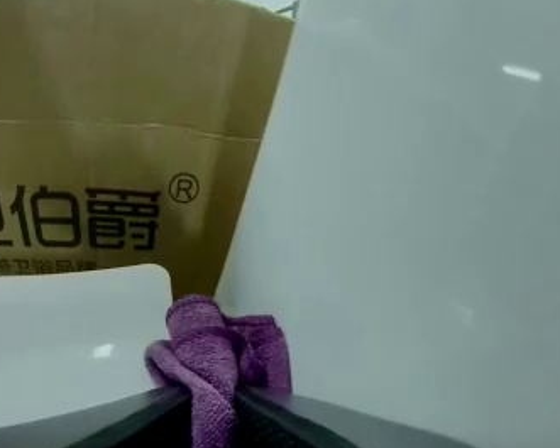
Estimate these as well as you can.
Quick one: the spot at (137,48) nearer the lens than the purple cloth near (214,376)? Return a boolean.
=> false
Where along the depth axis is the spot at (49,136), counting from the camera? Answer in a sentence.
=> That's 0.177 metres.
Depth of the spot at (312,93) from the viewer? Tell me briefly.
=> Looks like 0.113 metres.
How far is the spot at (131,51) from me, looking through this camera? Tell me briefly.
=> Maybe 0.180 metres.
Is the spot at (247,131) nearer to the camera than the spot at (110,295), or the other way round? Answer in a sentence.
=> It's the spot at (110,295).
